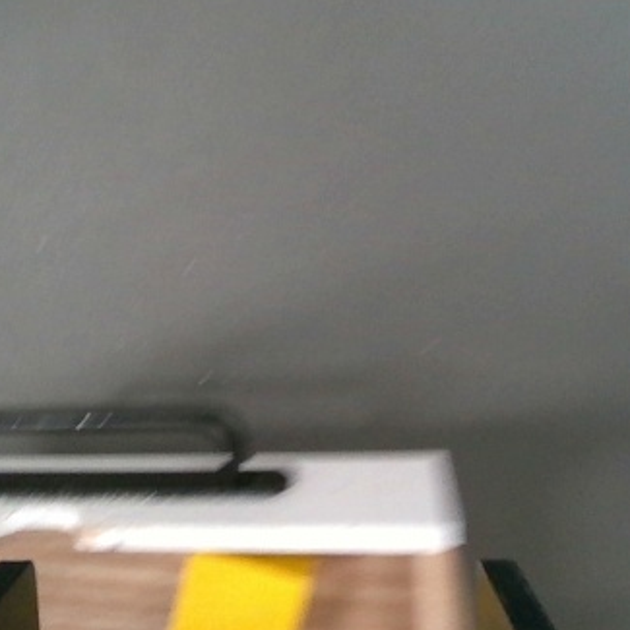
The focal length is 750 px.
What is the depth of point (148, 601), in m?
0.370
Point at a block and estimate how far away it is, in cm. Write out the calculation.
Pixel: (241, 617)
Endpoints: (176, 595), (300, 627)
Size in pixels = sqrt((300 - 176)^2 + (627 - 595)^2) = 128 px
Real size ≈ 5.2 cm
Distance from the camera = focal length * real size / size in pixels = 750 * 5.2 / 128 = 30.5 cm
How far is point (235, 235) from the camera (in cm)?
44.3
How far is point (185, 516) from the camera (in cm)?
29.0
